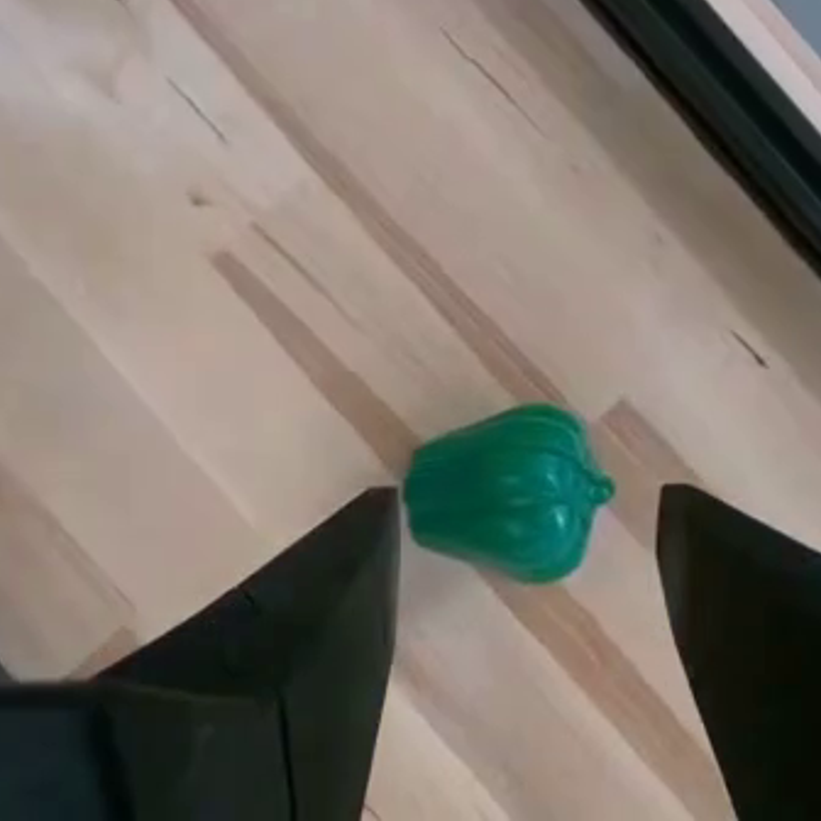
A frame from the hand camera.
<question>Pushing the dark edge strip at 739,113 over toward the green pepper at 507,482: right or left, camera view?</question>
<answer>left</answer>
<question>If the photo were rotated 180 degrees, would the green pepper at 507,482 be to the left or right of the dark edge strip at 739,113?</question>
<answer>right</answer>
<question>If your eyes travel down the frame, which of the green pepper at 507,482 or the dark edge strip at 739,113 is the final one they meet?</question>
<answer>the green pepper</answer>
